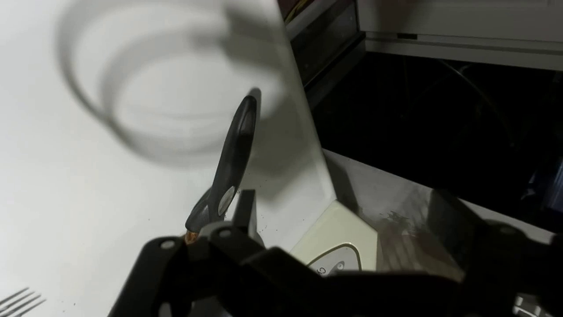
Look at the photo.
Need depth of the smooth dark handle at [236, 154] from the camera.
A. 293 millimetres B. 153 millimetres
A.
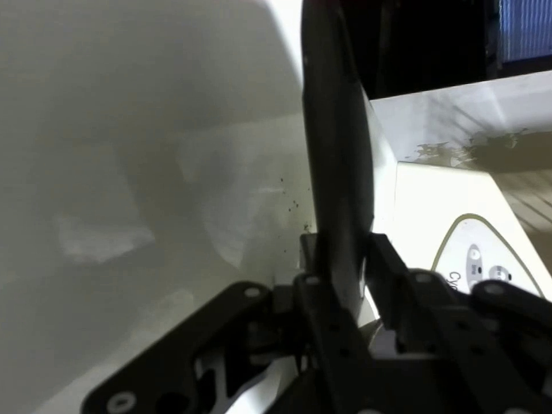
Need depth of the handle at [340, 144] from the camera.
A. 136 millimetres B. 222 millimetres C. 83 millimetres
A.
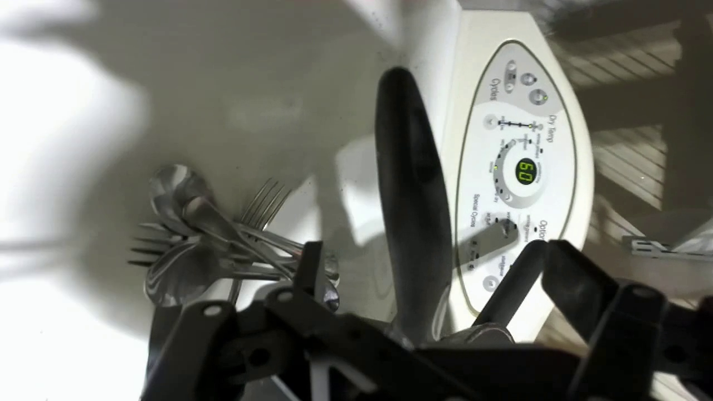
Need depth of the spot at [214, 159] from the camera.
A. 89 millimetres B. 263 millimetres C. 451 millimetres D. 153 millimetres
B.
